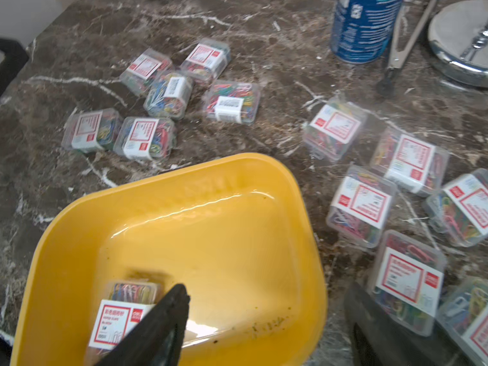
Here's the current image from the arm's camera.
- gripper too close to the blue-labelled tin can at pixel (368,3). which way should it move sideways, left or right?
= left
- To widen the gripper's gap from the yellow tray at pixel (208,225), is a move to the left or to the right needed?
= right
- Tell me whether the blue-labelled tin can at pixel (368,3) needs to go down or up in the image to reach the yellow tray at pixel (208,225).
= down
